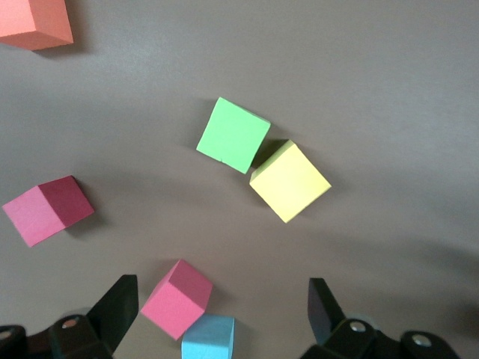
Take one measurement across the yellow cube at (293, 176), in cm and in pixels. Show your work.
Actual span ≈ 6.2 cm
Opposite edges: (266, 201), (310, 162)
Apparent span = √((310 − 266)² + (201 − 162)²) = 59 px
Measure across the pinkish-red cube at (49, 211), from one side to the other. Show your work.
Actual span ≈ 5.9 cm
Opposite edges: (35, 186), (60, 230)
Apparent span = √((60 − 35)² + (230 − 186)²) = 51 px
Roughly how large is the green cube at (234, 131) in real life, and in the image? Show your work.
Actual span ≈ 5.9 cm
Opposite edges: (220, 161), (245, 110)
Apparent span = √((245 − 220)² + (161 − 110)²) = 57 px
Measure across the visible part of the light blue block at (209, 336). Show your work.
Actual span ≈ 6.5 cm
Opposite edges: (183, 336), (233, 336)
Apparent span = 233 − 183 = 50 px
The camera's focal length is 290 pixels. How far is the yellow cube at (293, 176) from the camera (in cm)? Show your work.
Distance from the camera = focal length × actual span ÷ apparent span = 290 × 6.2 ÷ 59 = 30.5 cm
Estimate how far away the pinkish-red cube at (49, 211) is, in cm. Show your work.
Distance from the camera = focal length × actual span ÷ apparent span = 290 × 5.9 ÷ 51 = 33.5 cm
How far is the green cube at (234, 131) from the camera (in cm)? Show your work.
Distance from the camera = focal length × actual span ÷ apparent span = 290 × 5.9 ÷ 57 = 30.0 cm
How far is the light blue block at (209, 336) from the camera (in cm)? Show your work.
Distance from the camera = focal length × actual span ÷ apparent span = 290 × 6.5 ÷ 50 = 37.7 cm
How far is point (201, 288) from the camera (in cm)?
38.5
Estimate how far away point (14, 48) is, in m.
0.361
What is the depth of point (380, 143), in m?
0.345
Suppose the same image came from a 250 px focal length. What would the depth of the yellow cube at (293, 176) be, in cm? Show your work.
Distance from the camera = focal length × actual span ÷ apparent span = 250 × 6.2 ÷ 59 = 26.3 cm
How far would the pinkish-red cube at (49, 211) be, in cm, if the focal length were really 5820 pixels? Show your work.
Distance from the camera = focal length × actual span ÷ apparent span = 5820 × 5.9 ÷ 51 = 673.3 cm
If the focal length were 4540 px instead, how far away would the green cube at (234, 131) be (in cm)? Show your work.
Distance from the camera = focal length × actual span ÷ apparent span = 4540 × 5.9 ÷ 57 = 469.9 cm
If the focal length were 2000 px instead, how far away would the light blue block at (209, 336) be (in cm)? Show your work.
Distance from the camera = focal length × actual span ÷ apparent span = 2000 × 6.5 ÷ 50 = 260.0 cm
